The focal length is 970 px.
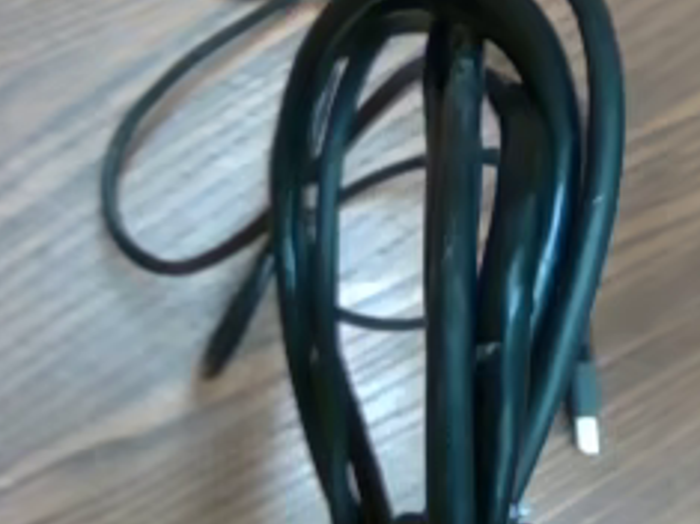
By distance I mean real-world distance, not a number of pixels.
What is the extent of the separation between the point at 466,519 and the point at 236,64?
0.29 metres

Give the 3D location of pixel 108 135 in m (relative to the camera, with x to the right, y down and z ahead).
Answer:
(-0.082, -0.044, 0.349)

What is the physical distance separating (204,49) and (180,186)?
0.05 m

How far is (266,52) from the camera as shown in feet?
1.19

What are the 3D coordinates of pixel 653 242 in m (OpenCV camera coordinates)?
(0.119, -0.008, 0.368)

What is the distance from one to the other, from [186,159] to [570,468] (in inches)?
6.98

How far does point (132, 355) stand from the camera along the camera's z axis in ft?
1.11

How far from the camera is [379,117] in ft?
1.19

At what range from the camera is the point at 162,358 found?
339 mm

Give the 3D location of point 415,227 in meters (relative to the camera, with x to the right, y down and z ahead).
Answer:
(0.025, -0.013, 0.357)

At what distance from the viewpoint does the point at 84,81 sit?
352 millimetres

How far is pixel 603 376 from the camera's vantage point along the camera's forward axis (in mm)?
357

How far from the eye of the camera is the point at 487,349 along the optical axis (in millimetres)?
95

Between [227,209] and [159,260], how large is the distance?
0.096 ft

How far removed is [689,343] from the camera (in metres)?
0.36

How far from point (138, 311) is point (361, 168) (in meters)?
0.09

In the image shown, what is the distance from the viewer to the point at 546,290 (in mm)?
97

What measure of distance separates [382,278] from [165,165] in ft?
0.28
